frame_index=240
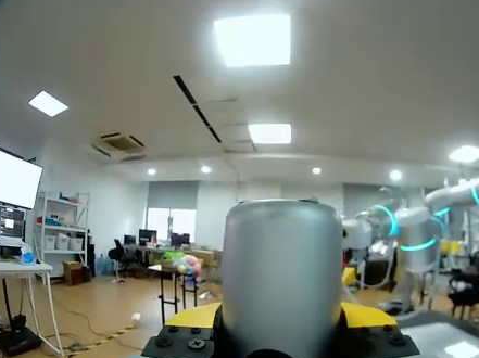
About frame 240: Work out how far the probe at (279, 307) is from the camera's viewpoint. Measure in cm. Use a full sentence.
The depth at the probe at (279, 307) is 7 centimetres.
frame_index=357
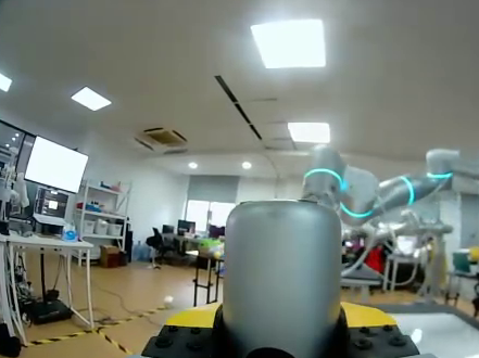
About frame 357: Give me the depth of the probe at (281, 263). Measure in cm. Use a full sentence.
The camera is separated from the probe at (281, 263) by 8 centimetres.
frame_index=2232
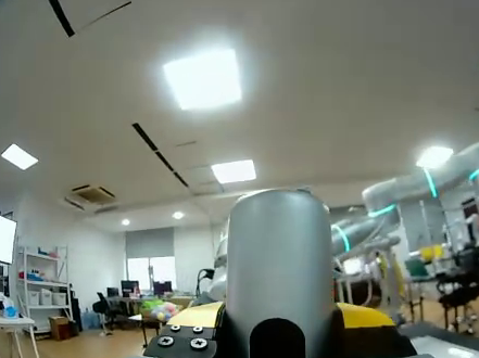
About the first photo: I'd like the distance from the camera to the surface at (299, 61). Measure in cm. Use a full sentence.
The distance from the camera to the surface at (299, 61) is 193 centimetres.
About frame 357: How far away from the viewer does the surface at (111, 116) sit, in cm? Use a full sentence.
The distance from the camera to the surface at (111, 116) is 349 centimetres.
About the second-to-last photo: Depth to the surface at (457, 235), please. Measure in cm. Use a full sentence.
The distance between the camera and the surface at (457, 235) comes out to 333 centimetres.
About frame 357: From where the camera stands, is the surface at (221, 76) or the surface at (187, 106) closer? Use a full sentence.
Comparing the surface at (221, 76) with the surface at (187, 106), the nearer to the camera is the surface at (221, 76).
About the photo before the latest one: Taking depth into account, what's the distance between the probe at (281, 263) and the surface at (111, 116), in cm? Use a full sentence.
A straight line from the probe at (281, 263) to the surface at (111, 116) would be 428 centimetres long.
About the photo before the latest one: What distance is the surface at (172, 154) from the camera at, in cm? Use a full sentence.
The distance from the camera to the surface at (172, 154) is 504 centimetres.
